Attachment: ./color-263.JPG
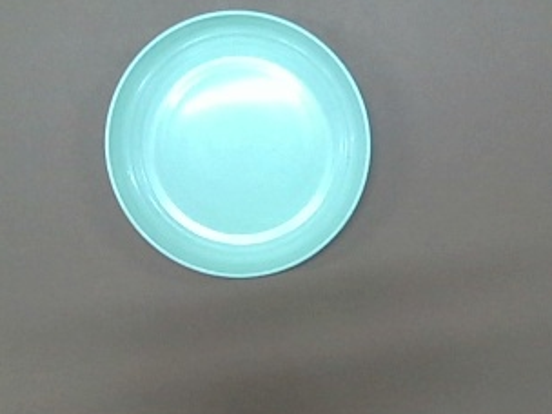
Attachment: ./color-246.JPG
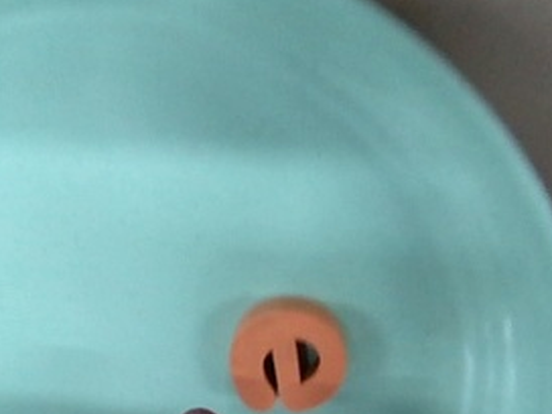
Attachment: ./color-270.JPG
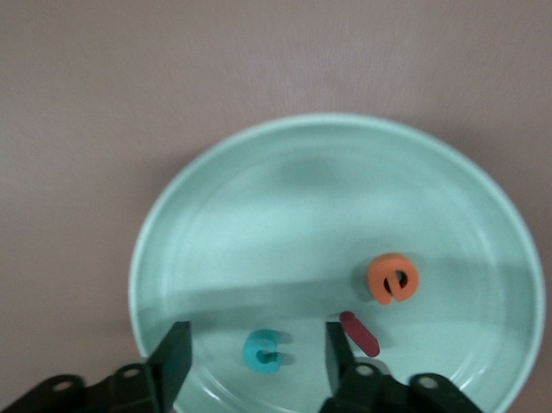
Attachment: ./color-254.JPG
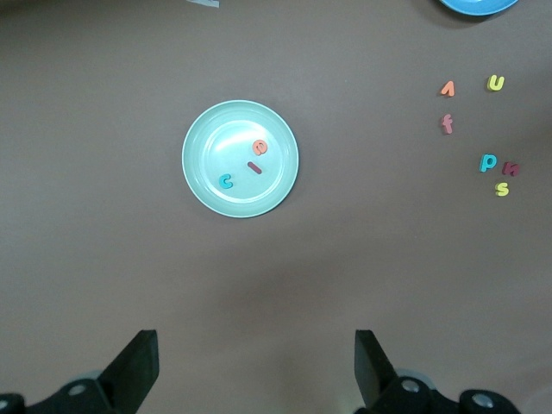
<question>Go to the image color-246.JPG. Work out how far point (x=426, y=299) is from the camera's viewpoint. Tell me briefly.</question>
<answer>The camera sees point (x=426, y=299) at a depth of 166 millimetres.</answer>
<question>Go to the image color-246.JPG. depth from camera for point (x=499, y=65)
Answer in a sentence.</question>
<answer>Relative to the camera, point (x=499, y=65) sits at a depth of 158 millimetres.</answer>
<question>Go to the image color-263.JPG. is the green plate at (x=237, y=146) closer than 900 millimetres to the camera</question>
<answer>yes</answer>
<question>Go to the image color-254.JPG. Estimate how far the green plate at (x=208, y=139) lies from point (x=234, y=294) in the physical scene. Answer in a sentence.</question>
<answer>In the real scene, point (x=234, y=294) and the green plate at (x=208, y=139) are separated by 287 millimetres, point to point.</answer>
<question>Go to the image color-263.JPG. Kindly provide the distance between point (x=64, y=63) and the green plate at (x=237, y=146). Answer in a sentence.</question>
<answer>The distance from point (x=64, y=63) to the green plate at (x=237, y=146) is 147 millimetres.</answer>
